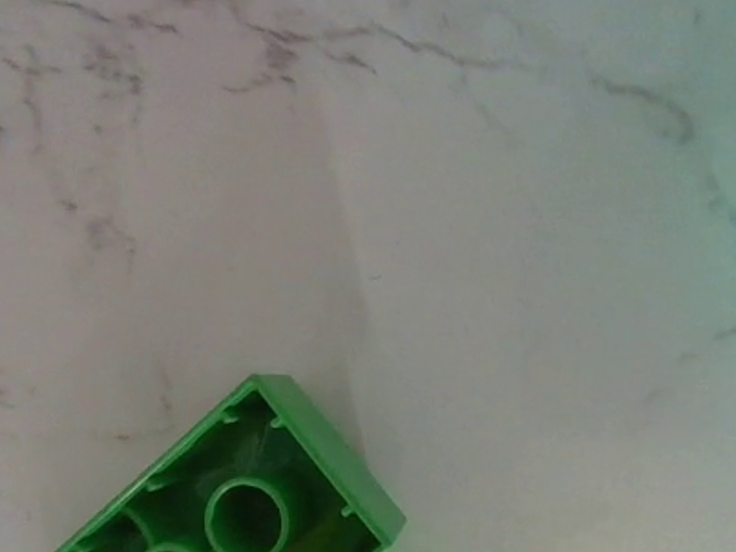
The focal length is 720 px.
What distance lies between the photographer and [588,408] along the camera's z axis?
116 millimetres

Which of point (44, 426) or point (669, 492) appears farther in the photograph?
point (44, 426)

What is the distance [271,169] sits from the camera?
132 millimetres

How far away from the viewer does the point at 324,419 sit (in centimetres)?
11.9

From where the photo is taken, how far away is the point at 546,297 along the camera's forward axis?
0.394 feet

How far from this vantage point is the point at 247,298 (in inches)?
5.09

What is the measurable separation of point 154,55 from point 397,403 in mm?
81

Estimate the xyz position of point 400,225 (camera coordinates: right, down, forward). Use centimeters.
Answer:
(0.5, -0.8, 12.6)

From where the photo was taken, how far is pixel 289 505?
102 mm

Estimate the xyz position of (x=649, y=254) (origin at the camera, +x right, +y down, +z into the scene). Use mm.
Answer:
(44, -3, 118)

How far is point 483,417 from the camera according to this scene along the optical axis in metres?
0.119

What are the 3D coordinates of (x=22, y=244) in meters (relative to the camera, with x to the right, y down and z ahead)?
(-0.069, -0.007, 0.139)

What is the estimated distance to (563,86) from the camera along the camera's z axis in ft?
0.408

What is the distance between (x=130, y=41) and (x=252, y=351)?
66mm

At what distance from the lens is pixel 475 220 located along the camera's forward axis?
124 mm

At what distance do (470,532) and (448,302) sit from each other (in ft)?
0.125

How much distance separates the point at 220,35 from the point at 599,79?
2.70 inches

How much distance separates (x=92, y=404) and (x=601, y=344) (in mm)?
92

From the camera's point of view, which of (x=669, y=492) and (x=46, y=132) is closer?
(x=669, y=492)

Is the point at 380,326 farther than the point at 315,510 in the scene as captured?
Yes
